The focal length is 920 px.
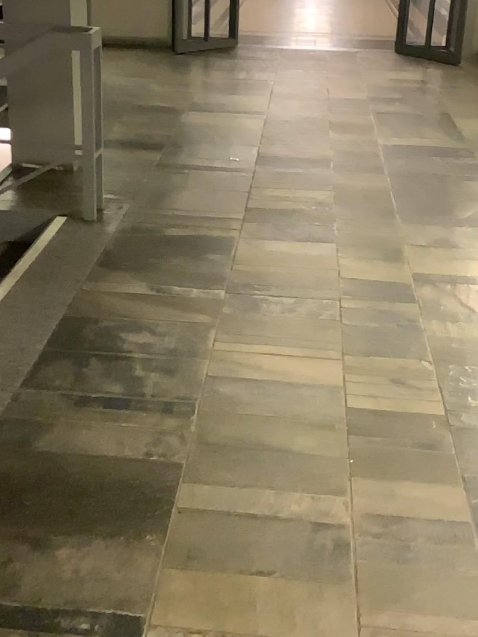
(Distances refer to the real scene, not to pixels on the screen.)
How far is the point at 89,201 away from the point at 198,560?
2.50 meters

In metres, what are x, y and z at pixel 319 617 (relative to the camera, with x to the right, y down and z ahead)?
(0.18, 0.65, 2.12)

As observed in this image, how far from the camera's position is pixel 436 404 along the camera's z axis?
9.73 feet

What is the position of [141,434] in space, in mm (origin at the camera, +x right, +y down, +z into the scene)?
(-286, 340, 2753)

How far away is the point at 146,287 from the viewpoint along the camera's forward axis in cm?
372

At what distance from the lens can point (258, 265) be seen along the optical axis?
13.0 feet

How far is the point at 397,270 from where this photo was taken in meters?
3.96

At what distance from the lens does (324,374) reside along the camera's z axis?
313 cm

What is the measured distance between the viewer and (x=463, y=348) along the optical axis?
333 cm

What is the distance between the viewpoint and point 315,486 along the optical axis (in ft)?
8.40

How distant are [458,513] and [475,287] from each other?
5.07ft

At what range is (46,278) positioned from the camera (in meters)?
3.76

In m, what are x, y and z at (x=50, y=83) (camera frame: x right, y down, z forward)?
(-0.90, -1.12, 4.30)

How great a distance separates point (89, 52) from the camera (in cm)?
432
